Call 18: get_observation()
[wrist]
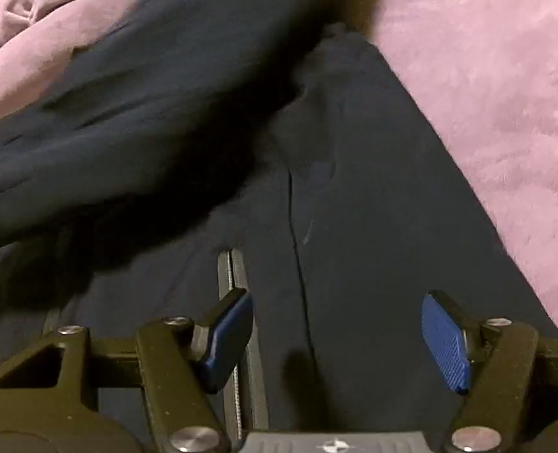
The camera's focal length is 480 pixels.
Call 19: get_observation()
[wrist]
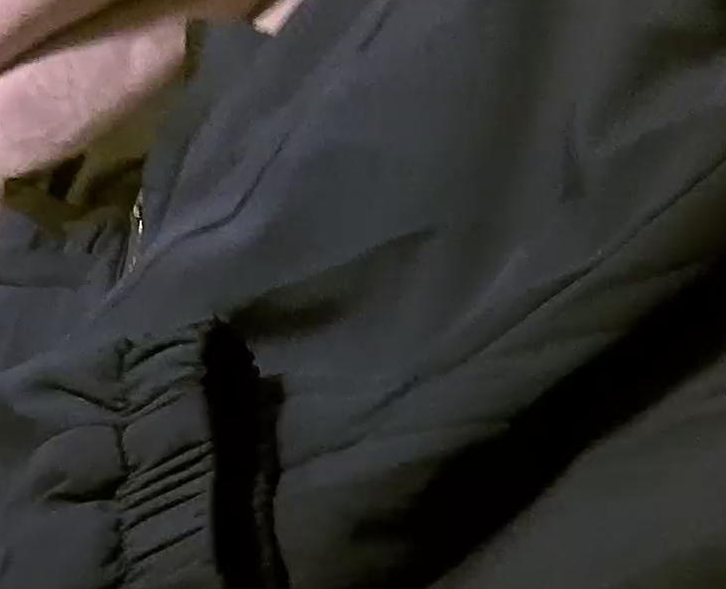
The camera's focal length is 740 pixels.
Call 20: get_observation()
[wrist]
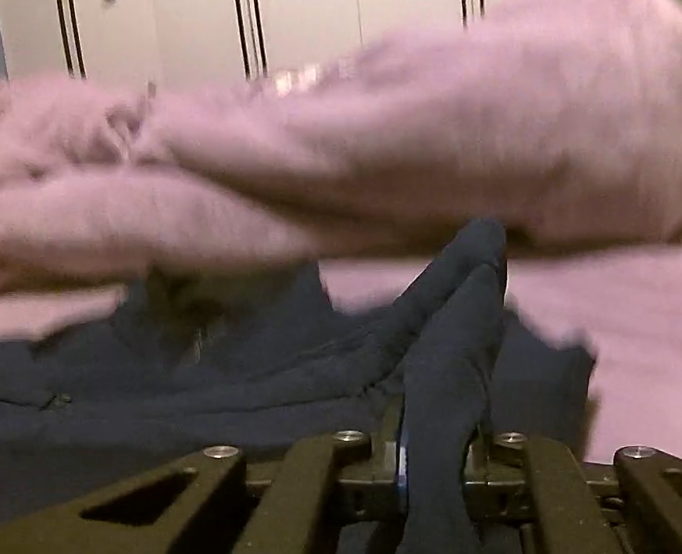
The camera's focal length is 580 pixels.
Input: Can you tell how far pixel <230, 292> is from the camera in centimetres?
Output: 52.2
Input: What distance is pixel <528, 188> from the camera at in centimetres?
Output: 50.0
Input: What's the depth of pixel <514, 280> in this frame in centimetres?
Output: 49.3
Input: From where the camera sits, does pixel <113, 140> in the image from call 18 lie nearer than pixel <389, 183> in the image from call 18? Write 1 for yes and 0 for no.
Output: 0
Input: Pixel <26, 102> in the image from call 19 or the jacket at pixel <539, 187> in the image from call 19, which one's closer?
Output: jacket at pixel <539, 187> in the image from call 19
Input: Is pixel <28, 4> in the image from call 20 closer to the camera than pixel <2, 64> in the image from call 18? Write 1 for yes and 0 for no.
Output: 0
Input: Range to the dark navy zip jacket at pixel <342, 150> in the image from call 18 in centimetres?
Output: 23.7
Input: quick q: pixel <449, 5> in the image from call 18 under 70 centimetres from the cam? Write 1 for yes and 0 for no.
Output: 1
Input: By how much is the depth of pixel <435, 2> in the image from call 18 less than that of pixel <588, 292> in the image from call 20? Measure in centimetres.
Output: 14.8
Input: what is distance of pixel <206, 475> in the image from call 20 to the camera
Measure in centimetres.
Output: 8.5
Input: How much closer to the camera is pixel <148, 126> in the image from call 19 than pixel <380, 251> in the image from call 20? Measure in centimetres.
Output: 17.5
